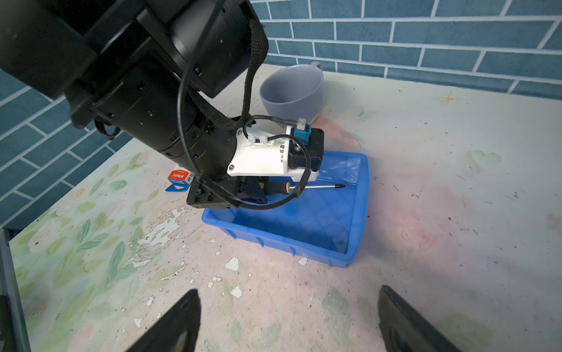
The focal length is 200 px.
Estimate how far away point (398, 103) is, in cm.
38.9
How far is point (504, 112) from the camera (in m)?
0.323
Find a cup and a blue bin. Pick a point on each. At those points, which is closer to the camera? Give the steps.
Cup: at (282, 92), depth ≈ 40.8 cm
Blue bin: at (313, 228), depth ≈ 28.6 cm
Comparison: 28.6 < 40.8
Closer to the camera: blue bin
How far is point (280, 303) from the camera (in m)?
0.244
